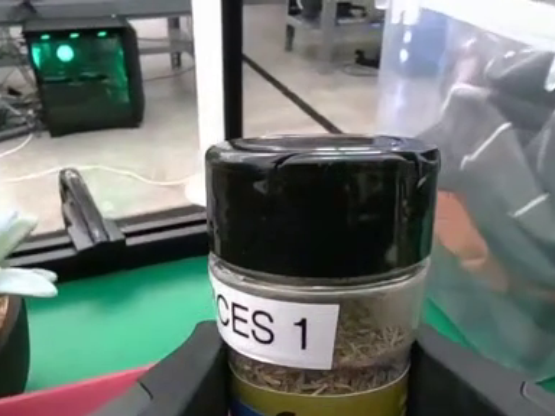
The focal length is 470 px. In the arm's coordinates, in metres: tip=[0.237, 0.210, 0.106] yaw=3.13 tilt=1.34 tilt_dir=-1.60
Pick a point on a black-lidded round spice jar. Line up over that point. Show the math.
Black-lidded round spice jar: at (320, 275)
Where the gripper would land: (312, 345)
Gap right in the picture ≈ -0.005 m
Gap up in the picture ≈ -0.020 m, ignoring height (the point only appears above the landing spot because of the viewpoint)
Picture right, in the arm's axes = (cos(yaw), sin(yaw)) = (cos(3.13), sin(3.13)) = (-1.000, 0.012)
Picture up, in the arm's axes = (-sin(yaw), cos(yaw)) = (-0.012, -1.000)
Move = gap right × picture right + gap up × picture up = -0.005 × (-1.000, 0.012) + (-0.020) × (-0.012, -1.000) = (0.005, 0.020) m
New position = tip + move = (0.237, 0.210) + (0.005, 0.020) = (0.242, 0.230) m
Length of the move = √(0.005² + 0.020²) = 0.021 m
Lined up before the move (within 0.02 m)? 0.021 ≥ 0.02, so no
